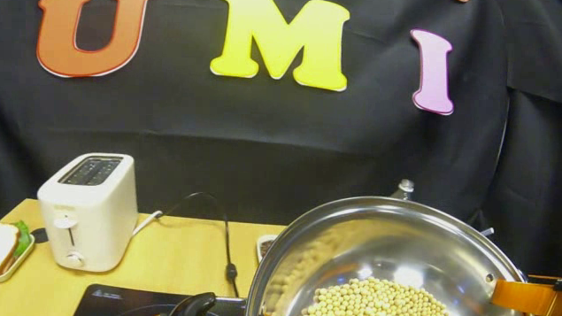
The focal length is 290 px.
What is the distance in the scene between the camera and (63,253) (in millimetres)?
309

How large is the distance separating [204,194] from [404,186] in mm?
454

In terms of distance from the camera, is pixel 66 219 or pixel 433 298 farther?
pixel 66 219

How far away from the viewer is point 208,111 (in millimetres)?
632

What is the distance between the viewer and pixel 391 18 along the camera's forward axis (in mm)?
669

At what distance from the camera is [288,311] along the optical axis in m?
0.176

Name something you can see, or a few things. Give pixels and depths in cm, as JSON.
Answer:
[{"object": "small tray", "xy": [3, 276], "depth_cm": 22.4}]

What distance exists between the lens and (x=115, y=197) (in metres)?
0.369

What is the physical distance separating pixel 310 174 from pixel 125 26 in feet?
2.036

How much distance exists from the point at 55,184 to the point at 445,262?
1.649 ft

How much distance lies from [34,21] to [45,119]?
30.4cm

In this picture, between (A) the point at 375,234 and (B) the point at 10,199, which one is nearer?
(A) the point at 375,234

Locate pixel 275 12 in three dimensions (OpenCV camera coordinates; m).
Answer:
(0.008, -0.402, 0.608)

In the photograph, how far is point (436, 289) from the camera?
213mm

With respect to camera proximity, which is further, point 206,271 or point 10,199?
point 10,199

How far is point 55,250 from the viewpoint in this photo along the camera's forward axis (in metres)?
0.306

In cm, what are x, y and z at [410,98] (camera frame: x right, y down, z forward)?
(36.8, -19.6, 72.6)

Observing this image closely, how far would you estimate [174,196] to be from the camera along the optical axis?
65.2 cm
